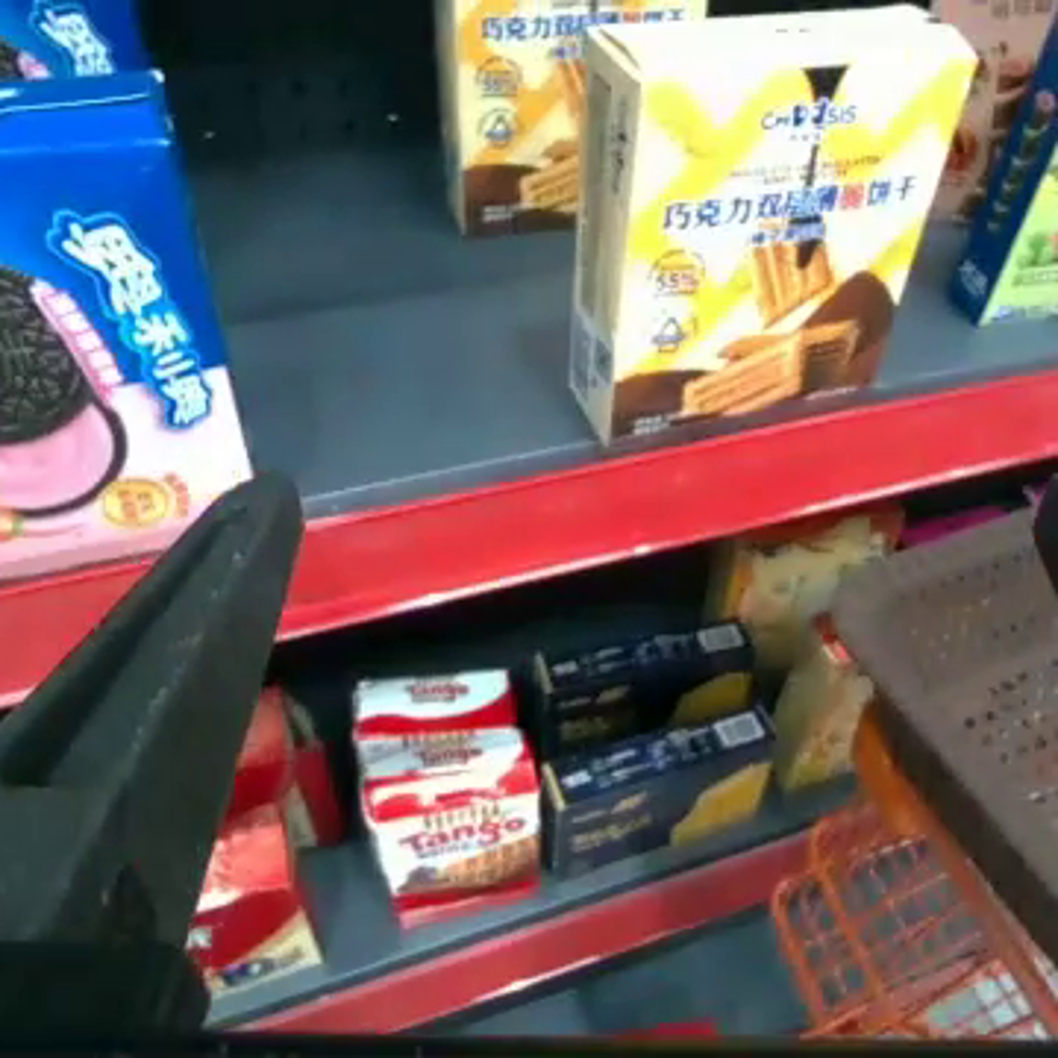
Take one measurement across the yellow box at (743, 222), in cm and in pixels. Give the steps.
Actual span ≈ 11.8 cm
Edge pixels: (583, 215), (921, 230)
Span in the image = √((921 - 583)² + (230 - 215)²) = 338 px
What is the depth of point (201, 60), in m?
0.474
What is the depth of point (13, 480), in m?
0.264
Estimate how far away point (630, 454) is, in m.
0.360
